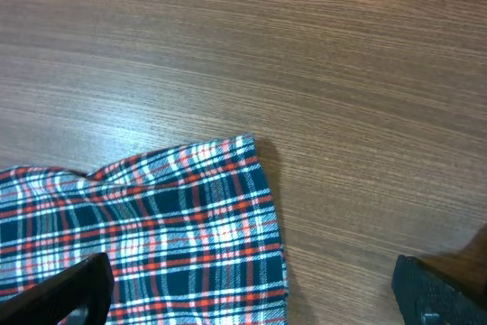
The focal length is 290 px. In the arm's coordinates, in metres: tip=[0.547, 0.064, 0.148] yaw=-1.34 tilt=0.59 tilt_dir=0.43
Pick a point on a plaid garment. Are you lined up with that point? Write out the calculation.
Plaid garment: at (170, 208)
Spot straight below the gripper: (284, 229)
Error right in the picture ~ -0.096 m
Error up in the picture ~ 0.016 m
Picture right, in the arm's axes = (cos(yaw), sin(yaw)) = (cos(-1.34), sin(-1.34)) = (0.229, -0.973)
Picture up, in the arm's axes = (-sin(yaw), cos(yaw)) = (0.973, 0.229)
Move = error right * picture right + error up * picture up = -0.096 * (0.229, -0.973) + 0.016 * (0.973, 0.229) = (-0.006, 0.097) m
Target = tip + move = (0.547, 0.064) + (-0.006, 0.097) = (0.541, 0.161) m
Distance to move = sqrt((-0.006)**2 + 0.097**2) = 0.097 m
Lined up (within 0.02 m)? 0.097 >= 0.02, so no
